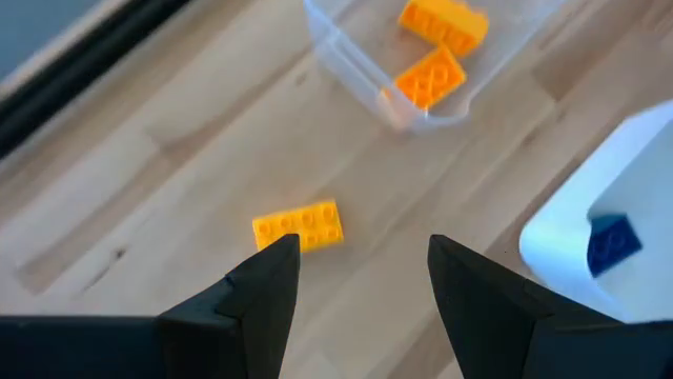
the yellow block at pixel (x=311, y=221) left-right relation to gripper: left
the blue block at pixel (x=615, y=243) left or right of hand: right
the blue block at pixel (x=615, y=243) z-depth (centimeters): 27.4
the yellow block at pixel (x=311, y=221) z distance from camera (centimeters): 25.8
